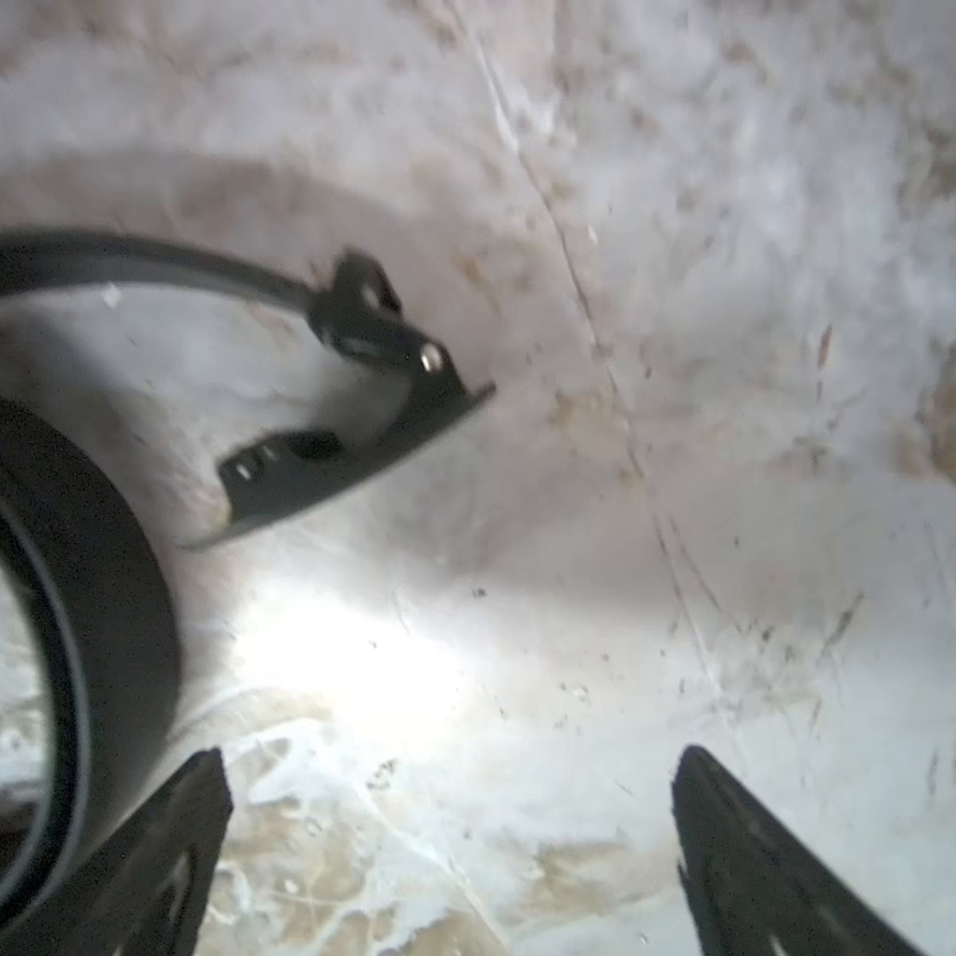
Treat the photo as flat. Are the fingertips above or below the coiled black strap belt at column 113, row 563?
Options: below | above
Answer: below
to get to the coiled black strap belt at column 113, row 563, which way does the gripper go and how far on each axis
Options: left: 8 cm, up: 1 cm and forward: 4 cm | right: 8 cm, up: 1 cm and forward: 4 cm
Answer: left: 8 cm, up: 1 cm and forward: 4 cm
